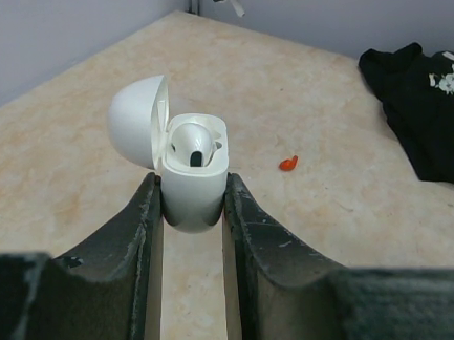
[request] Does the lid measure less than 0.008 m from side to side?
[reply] no
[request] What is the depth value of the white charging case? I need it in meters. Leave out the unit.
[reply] 0.122
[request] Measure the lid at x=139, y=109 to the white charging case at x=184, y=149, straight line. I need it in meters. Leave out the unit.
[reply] 0.017
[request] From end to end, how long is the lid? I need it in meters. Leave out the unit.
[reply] 0.026
